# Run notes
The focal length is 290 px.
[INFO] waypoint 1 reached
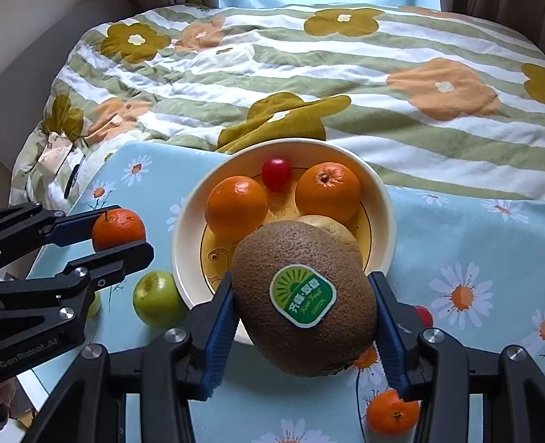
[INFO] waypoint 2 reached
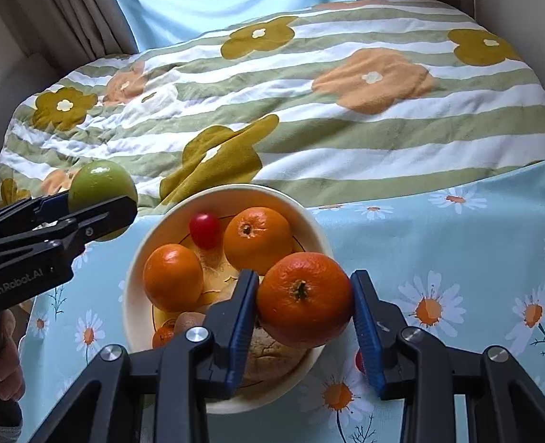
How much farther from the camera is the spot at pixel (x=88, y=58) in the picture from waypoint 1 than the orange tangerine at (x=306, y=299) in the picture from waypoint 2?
80.1 cm.
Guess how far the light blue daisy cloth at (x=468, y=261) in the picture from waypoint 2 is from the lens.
About 20.7 cm.
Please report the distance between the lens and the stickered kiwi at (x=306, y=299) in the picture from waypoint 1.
About 9.0 cm.
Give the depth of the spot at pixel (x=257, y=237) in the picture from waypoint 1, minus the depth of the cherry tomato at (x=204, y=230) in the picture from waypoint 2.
-15.9 cm.
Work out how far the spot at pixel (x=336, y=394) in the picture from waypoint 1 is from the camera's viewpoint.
About 19.9 cm.
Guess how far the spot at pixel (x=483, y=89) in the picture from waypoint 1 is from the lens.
About 52.7 cm.
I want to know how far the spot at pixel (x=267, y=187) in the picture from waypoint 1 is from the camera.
About 29.7 cm.
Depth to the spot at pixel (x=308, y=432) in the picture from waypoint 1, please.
About 18.8 cm.
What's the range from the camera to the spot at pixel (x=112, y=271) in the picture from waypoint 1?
About 13.6 cm.
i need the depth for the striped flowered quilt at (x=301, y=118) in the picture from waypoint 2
About 57.5 cm.
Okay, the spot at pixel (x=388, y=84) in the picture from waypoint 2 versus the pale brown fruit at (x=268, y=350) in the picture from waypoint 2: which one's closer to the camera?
The pale brown fruit at (x=268, y=350) in the picture from waypoint 2.
